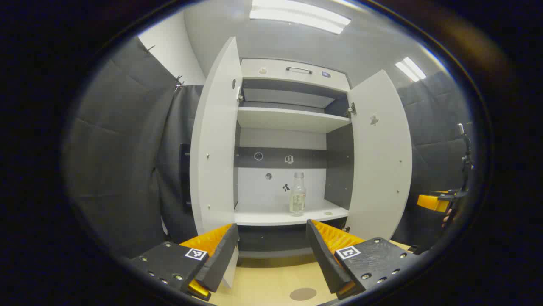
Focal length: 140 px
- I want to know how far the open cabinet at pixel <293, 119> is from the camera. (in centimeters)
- 56.2cm
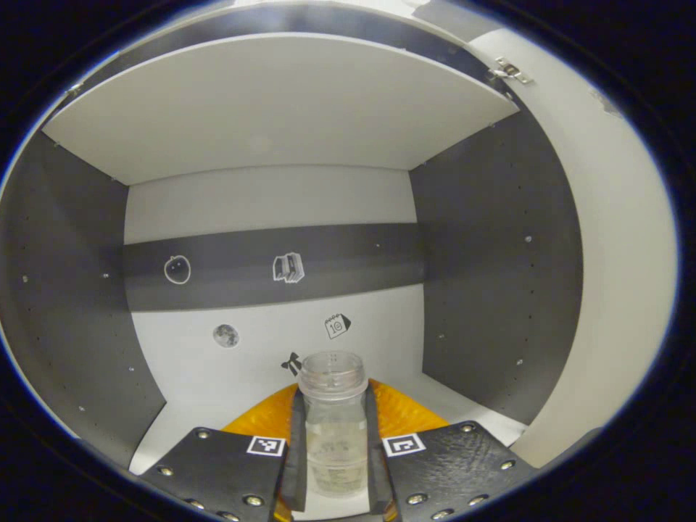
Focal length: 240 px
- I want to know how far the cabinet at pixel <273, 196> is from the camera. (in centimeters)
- 32.3cm
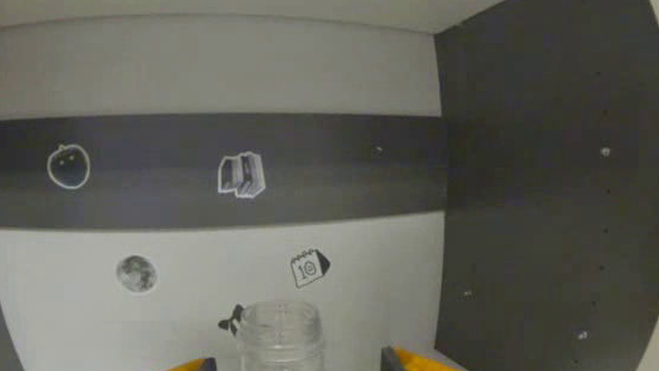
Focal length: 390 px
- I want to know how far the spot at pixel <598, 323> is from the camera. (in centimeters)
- 22.4cm
